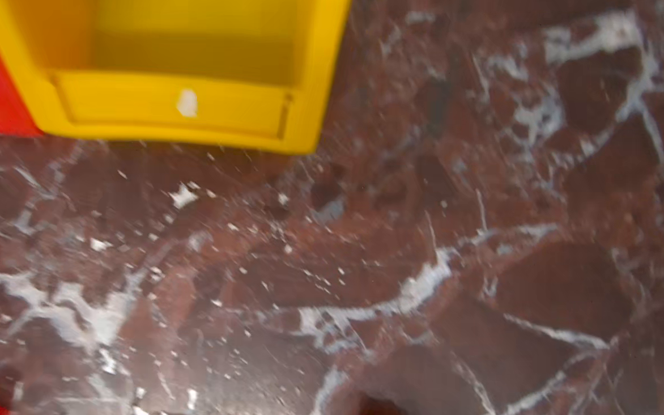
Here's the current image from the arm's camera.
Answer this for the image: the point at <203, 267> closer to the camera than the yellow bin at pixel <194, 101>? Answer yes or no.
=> no
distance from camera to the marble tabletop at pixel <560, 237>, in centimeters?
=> 22.6 centimeters
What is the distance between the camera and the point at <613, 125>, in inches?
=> 9.1 inches
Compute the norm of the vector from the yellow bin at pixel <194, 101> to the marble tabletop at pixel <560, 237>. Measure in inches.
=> 7.8 inches
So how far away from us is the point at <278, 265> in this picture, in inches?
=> 7.8 inches
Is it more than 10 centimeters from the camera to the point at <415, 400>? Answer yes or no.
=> yes
